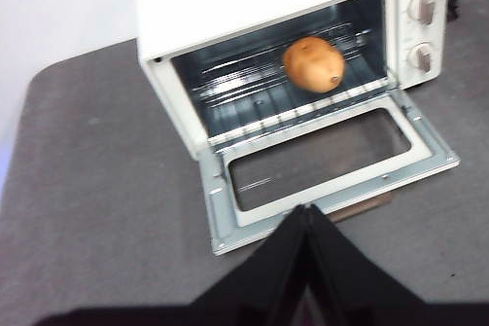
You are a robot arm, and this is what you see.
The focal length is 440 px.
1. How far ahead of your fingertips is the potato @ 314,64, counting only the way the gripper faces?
Looks like 425 millimetres.
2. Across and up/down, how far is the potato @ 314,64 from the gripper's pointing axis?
It's 9 millimetres to the right and 42 millimetres down.
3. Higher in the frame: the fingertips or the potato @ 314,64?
In the frame, the potato @ 314,64 appears higher than the fingertips.
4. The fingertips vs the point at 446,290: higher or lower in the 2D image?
In the 2D image, the fingertips appear higher than the point at 446,290.
